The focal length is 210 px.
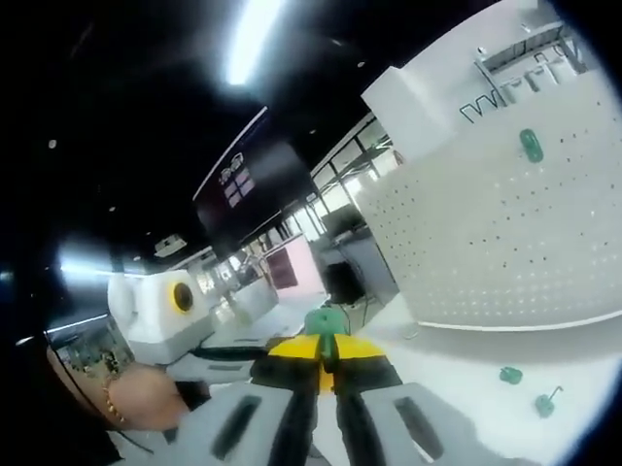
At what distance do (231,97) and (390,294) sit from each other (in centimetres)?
314.5

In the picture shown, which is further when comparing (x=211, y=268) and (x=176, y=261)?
(x=211, y=268)

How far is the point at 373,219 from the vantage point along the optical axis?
43.7 cm

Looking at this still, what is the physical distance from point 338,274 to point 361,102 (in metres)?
2.732

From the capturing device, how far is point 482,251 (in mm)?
262

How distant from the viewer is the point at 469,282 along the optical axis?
302 mm

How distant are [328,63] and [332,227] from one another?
2.289 metres

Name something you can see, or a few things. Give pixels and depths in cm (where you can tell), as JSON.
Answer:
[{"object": "bench", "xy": [457, 364], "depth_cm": 27.2}, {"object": "green mounting plate", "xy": [327, 323]}]

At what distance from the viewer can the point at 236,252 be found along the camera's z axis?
2.569 feet

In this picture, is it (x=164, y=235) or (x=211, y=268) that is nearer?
(x=164, y=235)

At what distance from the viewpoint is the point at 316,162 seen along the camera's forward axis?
15.813 ft

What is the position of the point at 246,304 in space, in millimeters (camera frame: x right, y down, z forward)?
(-1475, 1256, 3582)

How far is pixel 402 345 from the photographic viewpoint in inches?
16.70

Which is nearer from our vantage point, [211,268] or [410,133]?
[410,133]

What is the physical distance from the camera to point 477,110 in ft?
5.085

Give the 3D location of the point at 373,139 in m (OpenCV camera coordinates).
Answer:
(0.950, -1.898, 3.534)

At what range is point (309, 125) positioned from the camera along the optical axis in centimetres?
307.1

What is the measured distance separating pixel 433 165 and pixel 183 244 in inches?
246.99
